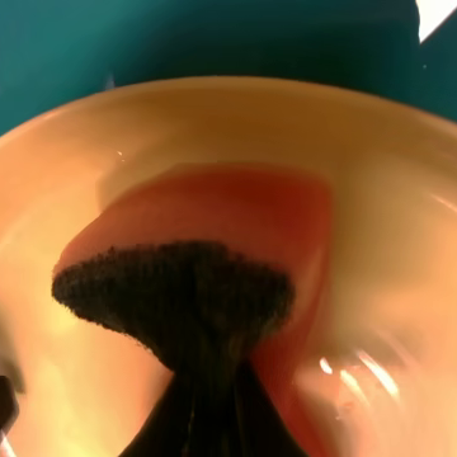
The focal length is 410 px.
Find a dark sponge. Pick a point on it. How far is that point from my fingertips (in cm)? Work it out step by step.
Where the fingertips would meet: at (212, 378), depth ≈ 9.5 cm
Dark sponge: at (179, 293), depth ≈ 8.1 cm
Ahead = object depth − fingertip depth = 8.1 − 9.5 = -1.4 cm
Right of the fingertips ≈ -0.6 cm
Down from the fingertips ≈ -2.2 cm
Distance = √(ahead² + right² + down²) = √((-1.4)² + (-0.6)² + (-2.2)²) = 2.7 cm
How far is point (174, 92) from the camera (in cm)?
8.7
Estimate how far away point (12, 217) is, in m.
0.107
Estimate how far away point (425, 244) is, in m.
0.088
